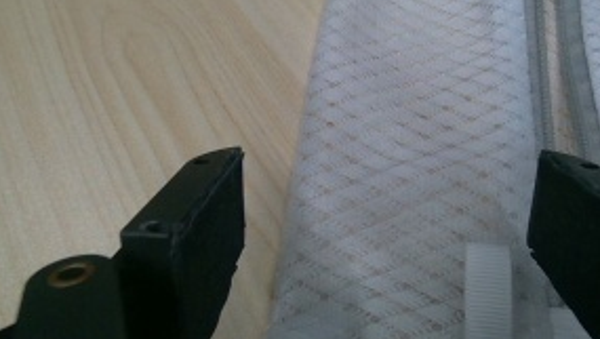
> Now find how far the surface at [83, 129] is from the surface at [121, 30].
37 mm
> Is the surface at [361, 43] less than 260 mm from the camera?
yes
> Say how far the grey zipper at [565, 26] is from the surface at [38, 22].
172 mm
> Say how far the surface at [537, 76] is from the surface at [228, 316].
107 mm
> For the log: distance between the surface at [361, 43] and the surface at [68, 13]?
100 mm
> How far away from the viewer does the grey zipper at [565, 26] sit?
133 mm
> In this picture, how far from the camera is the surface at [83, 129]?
140 mm
